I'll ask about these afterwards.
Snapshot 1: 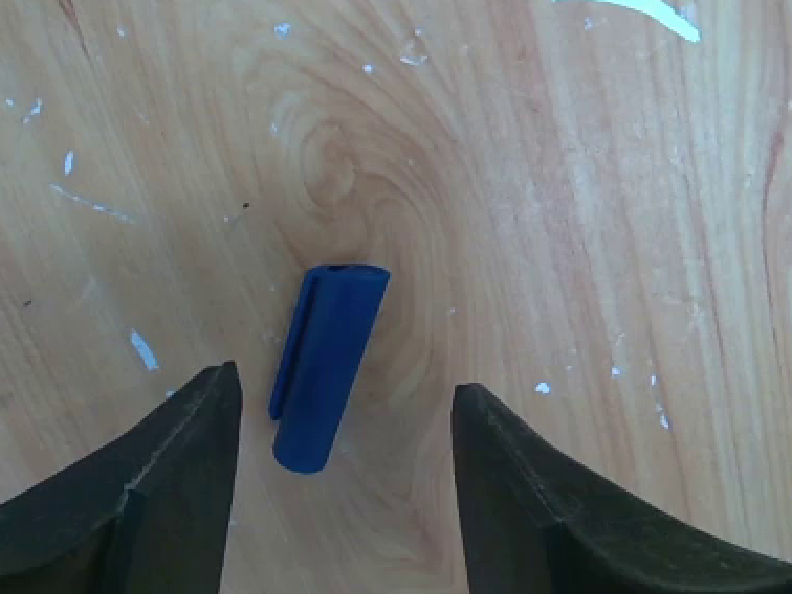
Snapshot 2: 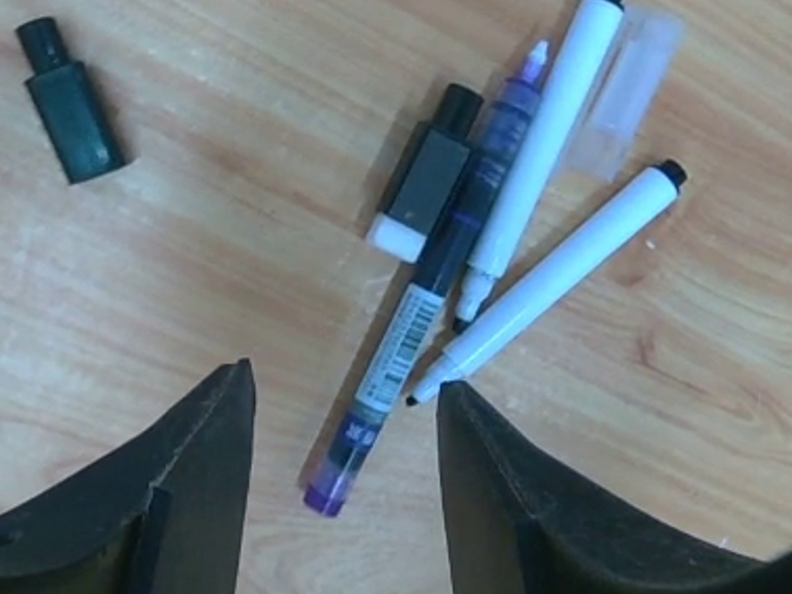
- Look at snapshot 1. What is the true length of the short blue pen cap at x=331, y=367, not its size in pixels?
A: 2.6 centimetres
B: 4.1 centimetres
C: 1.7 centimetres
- B
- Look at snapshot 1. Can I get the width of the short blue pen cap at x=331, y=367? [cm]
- 1.5 centimetres
